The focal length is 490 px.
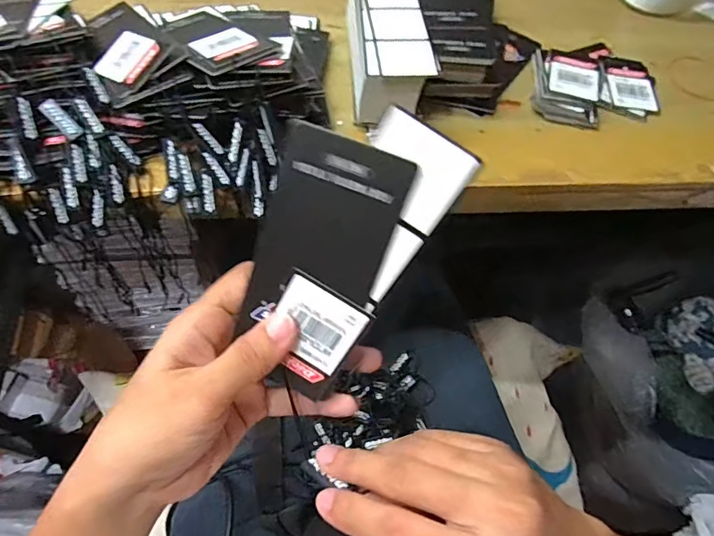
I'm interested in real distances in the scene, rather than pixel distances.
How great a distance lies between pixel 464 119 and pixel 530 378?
13.27 inches

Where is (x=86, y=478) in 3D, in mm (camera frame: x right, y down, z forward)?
(-108, 84, 179)

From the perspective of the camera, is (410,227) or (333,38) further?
(333,38)

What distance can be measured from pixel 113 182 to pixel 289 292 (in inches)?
6.58

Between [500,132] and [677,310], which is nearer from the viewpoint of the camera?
[500,132]

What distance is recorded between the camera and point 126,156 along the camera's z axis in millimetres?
301

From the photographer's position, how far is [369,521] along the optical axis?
17.5 cm

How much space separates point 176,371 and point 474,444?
12.7cm

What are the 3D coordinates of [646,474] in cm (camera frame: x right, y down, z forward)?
(43.7, 31.9, 76.6)

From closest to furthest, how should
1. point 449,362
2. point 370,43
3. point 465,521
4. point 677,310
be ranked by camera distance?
point 465,521 < point 370,43 < point 449,362 < point 677,310

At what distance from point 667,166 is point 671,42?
5.67 inches

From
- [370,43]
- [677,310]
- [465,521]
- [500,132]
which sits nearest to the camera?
[465,521]

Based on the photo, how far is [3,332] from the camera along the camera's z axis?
0.773 meters

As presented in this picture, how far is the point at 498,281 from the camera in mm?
1036

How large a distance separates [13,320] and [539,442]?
85.4 centimetres

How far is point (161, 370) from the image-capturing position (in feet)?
0.605

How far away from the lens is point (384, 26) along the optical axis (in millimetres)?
340

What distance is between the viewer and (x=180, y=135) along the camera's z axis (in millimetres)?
300

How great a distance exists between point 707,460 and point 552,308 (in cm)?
34.1

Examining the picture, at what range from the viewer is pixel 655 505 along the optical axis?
79.7cm

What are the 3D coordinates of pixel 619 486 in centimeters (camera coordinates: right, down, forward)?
(42.9, 36.4, 82.2)

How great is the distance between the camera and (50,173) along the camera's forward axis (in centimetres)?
28.8

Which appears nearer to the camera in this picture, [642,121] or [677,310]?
[642,121]
